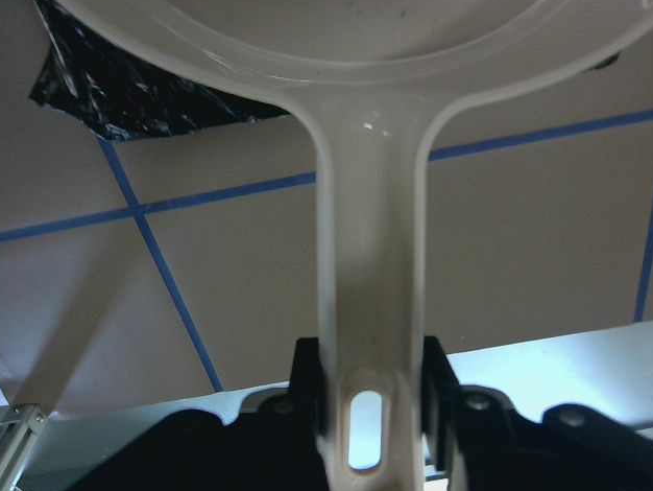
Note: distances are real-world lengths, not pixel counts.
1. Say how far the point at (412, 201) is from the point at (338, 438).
~74 mm
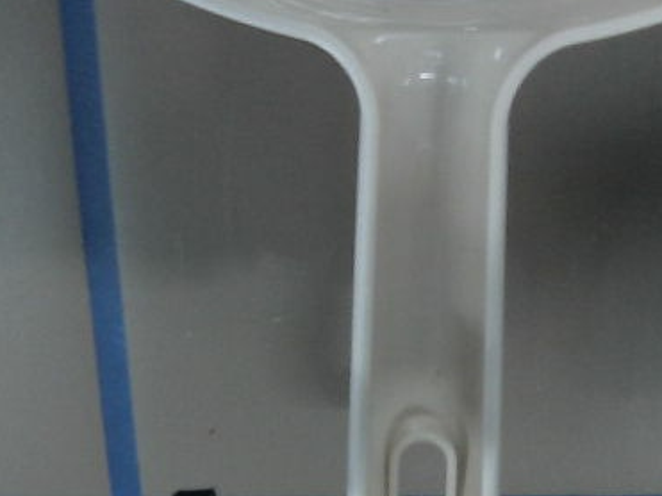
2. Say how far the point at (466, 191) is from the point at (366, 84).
~33 mm
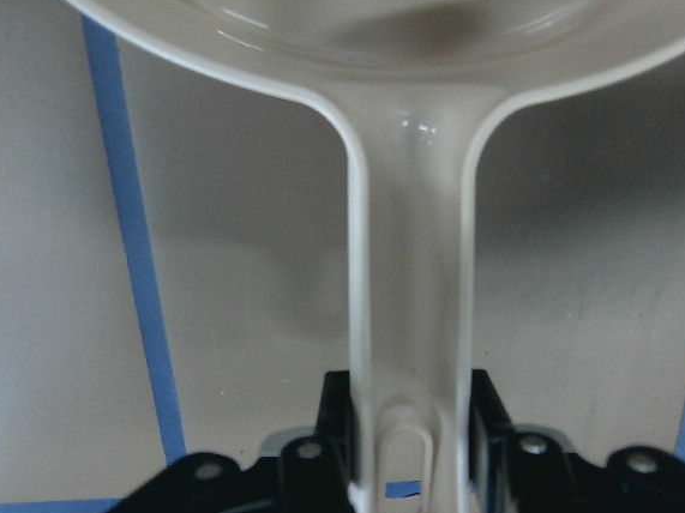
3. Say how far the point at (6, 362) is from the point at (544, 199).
~224 mm
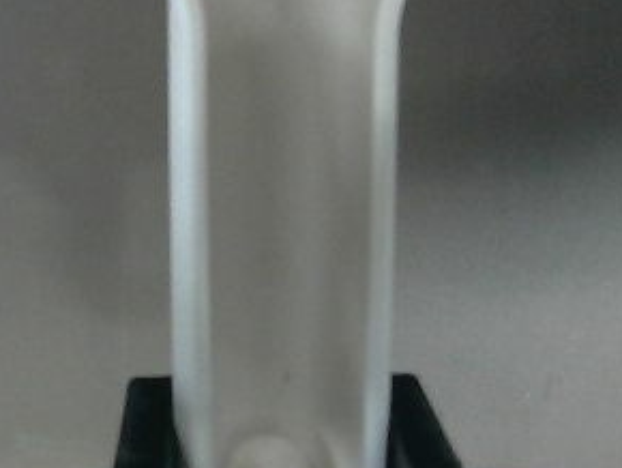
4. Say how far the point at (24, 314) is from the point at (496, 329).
~109 mm
